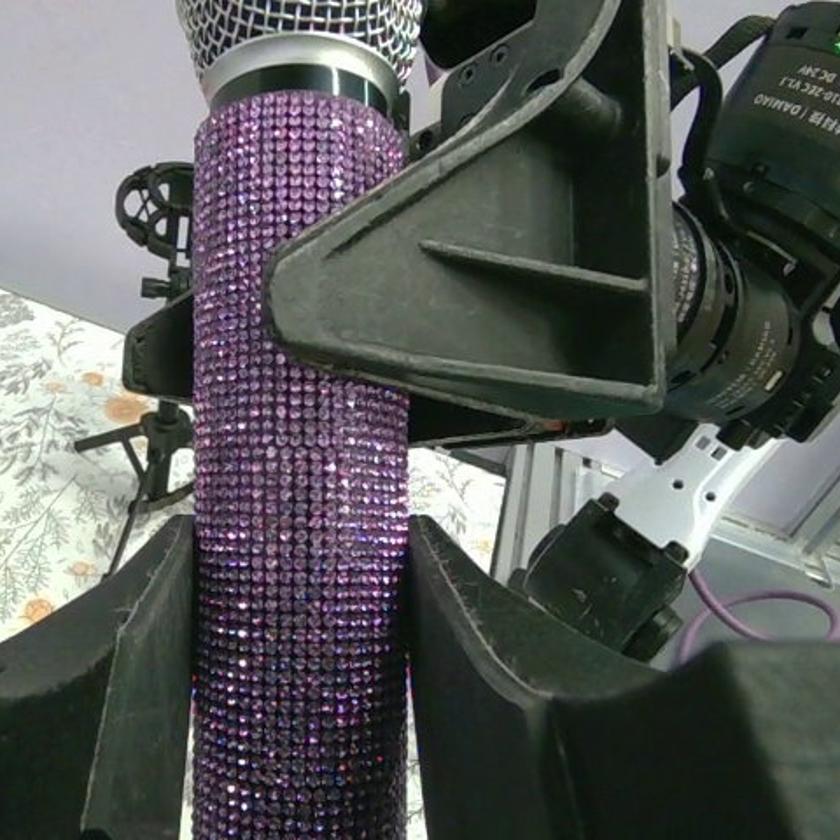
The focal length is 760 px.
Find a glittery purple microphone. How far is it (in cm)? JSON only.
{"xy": [303, 62], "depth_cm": 12.9}
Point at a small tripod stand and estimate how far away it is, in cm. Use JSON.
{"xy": [154, 191], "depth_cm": 50.8}
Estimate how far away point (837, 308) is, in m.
0.28
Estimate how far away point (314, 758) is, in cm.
11.5
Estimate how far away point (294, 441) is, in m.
0.12
